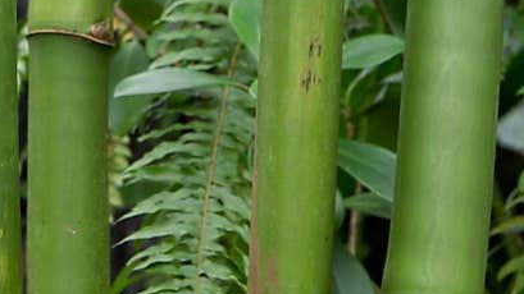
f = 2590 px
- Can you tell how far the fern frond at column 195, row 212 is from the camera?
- approx. 1.74 m
